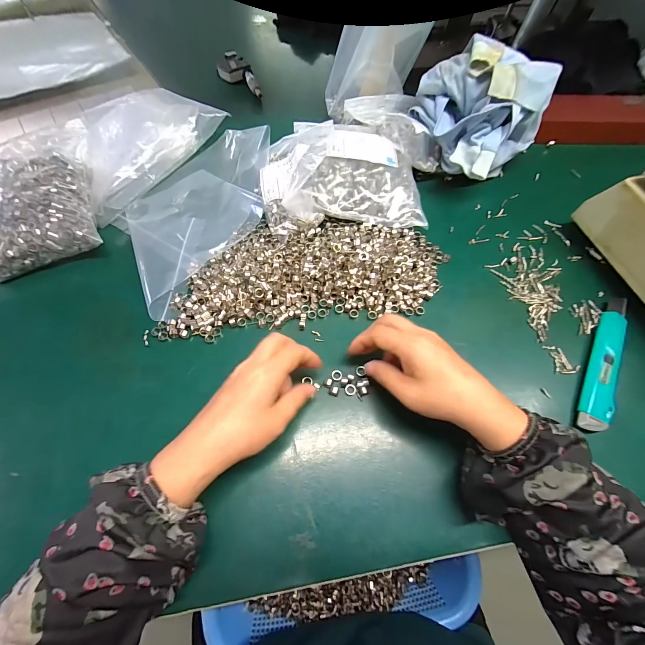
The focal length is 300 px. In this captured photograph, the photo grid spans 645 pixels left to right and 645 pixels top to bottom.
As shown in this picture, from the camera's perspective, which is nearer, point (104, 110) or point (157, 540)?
point (157, 540)

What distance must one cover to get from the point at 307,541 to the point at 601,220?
0.482 metres

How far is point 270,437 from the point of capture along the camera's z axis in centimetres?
22.9

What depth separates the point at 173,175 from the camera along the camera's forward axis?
0.439 meters

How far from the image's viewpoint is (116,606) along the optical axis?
0.590ft

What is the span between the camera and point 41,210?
1.121ft

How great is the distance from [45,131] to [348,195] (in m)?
0.441

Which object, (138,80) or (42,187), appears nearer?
(42,187)

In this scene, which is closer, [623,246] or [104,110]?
[623,246]

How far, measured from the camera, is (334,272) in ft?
1.142

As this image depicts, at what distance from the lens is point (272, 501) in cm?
26.1

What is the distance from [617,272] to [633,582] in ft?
1.086

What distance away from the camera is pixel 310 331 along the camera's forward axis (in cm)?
33.5

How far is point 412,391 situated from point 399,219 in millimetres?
250

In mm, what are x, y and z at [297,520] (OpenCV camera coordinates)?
(-21, 168, 253)

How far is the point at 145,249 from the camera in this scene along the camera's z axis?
0.374 metres

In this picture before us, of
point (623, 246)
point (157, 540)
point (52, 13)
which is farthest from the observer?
point (52, 13)

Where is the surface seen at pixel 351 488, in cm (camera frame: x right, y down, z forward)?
(2.6, 14.6, 26.3)

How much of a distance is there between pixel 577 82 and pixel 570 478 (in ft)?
2.302

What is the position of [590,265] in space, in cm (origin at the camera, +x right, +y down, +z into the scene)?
(34.6, -7.4, 38.7)

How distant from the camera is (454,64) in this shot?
1.335 feet

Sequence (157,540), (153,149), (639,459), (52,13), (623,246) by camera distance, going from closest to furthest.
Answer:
1. (157,540)
2. (639,459)
3. (623,246)
4. (153,149)
5. (52,13)

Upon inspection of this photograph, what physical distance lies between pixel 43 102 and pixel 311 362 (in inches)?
26.89
